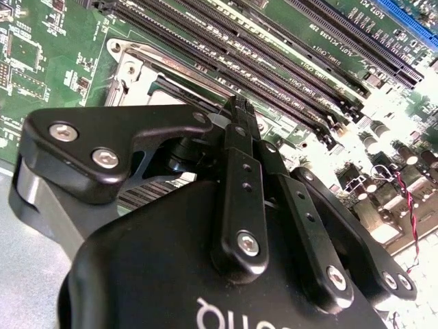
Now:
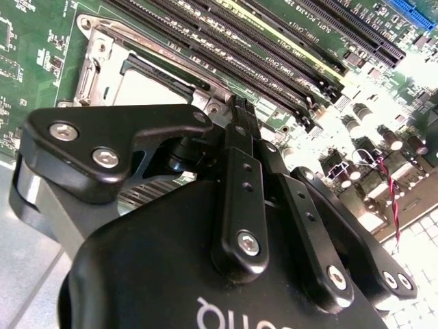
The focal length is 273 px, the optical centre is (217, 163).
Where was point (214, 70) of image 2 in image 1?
[239, 91]
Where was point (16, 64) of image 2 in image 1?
[44, 84]
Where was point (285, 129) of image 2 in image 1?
[304, 145]
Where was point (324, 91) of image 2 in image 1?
[345, 111]
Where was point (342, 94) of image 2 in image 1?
[362, 114]
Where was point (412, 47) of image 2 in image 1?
[428, 69]
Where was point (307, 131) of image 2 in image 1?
[329, 149]
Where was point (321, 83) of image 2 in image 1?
[342, 102]
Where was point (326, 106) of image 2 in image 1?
[345, 124]
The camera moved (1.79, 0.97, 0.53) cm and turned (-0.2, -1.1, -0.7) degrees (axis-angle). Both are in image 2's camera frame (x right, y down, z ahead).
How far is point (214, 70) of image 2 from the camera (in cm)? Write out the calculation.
In image 1: (239, 91)
Lens distortion: small
Without the rotation = (239, 91) rotated by (0.2, 1.1, 0.7) degrees = (245, 90)
Disparity in x = 245 − 214 = 31 px
Pixels from centre = 245 − 217 = 28 px
Depth = (focal length × move right − pixels from centre × move ahead) ÷ disparity = (273 × 1.79 − 28 × 0.53) ÷ 31 = (488.67 − 14.84) ÷ 31 = 473.83 ÷ 31 = 15.3 cm
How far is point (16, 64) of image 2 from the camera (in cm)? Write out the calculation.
In image 1: (44, 84)
Lens distortion: small
Without the rotation = (44, 84) rotated by (0.2, 1.1, 0.7) degrees = (52, 82)
Disparity in x = 52 − 16 = 36 px
Pixels from centre = 52 − 217 = -165 px
Depth = (focal length × move right − pixels from centre × move ahead) ÷ disparity = (273 × 1.79 − (-165) × 0.53) ÷ 36 = (488.67 − (-87.45)) ÷ 36 = 576.12 ÷ 36 = 16.0 cm
